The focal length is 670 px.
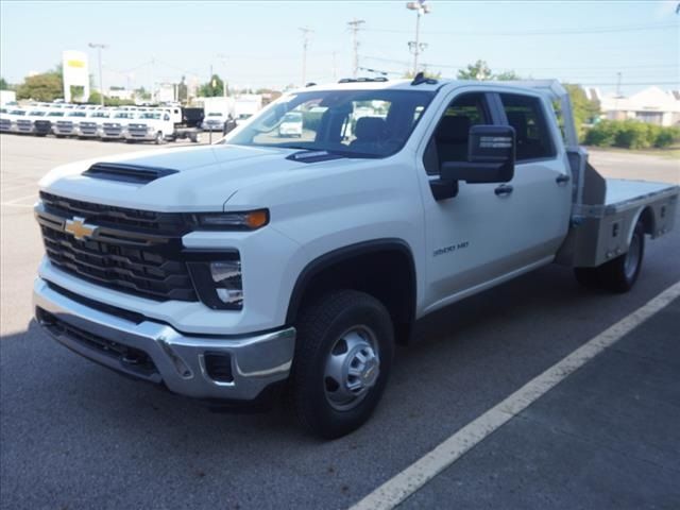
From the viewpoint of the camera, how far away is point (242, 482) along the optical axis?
3.31 metres

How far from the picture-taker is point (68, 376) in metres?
4.52

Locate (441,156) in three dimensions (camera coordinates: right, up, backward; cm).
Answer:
(66, 64, -434)

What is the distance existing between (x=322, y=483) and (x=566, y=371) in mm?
2253

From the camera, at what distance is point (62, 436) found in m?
3.73

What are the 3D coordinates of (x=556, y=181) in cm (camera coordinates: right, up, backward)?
(175, 60, -540)

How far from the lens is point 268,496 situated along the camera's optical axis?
10.5ft

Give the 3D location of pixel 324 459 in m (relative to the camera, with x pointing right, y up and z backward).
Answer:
(-0.08, -1.08, -3.53)

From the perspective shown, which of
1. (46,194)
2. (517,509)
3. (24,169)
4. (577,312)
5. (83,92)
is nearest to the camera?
(517,509)

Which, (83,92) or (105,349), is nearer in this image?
(105,349)

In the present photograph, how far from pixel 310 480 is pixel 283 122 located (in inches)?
104

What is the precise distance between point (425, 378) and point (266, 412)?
1.37m

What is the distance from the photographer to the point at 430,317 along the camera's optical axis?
19.7 feet

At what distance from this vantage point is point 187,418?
157 inches

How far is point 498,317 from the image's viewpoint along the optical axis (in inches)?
237

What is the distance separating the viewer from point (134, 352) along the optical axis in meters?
3.21

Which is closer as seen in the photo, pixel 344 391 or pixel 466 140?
pixel 344 391

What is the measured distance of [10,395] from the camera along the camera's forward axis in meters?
4.20

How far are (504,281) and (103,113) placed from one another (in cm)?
3188

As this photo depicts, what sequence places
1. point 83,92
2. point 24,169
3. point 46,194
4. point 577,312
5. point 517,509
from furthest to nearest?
point 83,92 → point 24,169 → point 577,312 → point 46,194 → point 517,509

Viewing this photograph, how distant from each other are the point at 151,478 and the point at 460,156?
2.83 m

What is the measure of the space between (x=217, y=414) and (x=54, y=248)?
1366mm

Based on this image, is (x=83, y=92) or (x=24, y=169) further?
(x=83, y=92)
